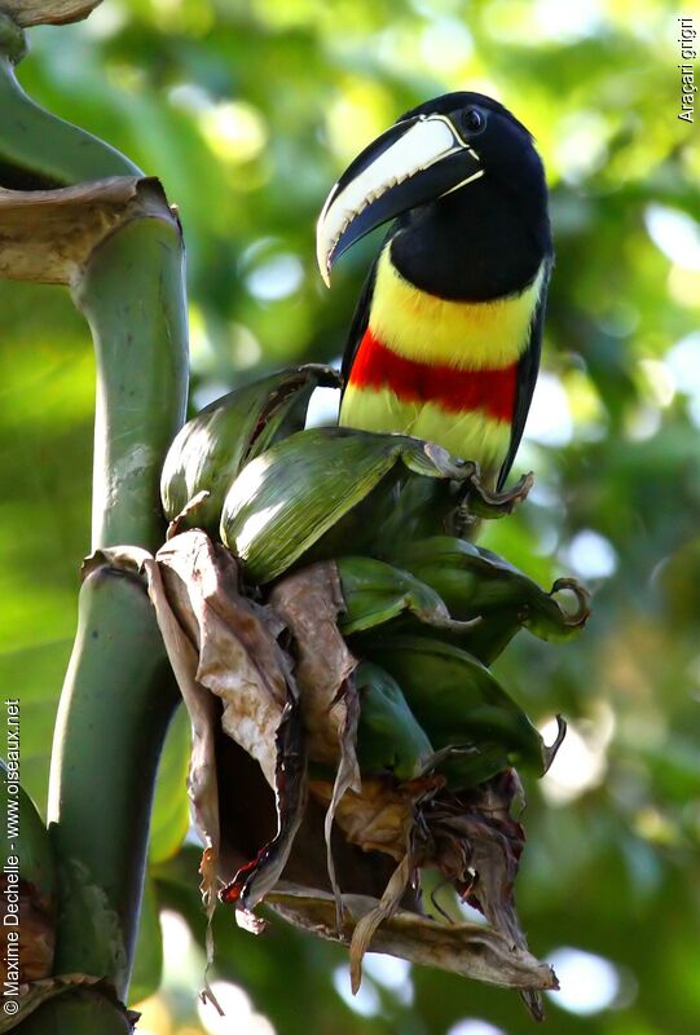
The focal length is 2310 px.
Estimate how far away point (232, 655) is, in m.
0.56
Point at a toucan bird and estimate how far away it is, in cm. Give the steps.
Pixel: (445, 278)
Edge pixels: (445, 96), (449, 449)
Span in the image = sqrt((449 - 445)^2 + (449 - 96)^2) = 353 px
Physical span: about 16.5 cm
Depth = focal length * physical span / span in the image = 2310 * 16.5 / 353 = 108.0 cm
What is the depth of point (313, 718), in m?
0.56
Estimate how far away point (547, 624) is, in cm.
60.0
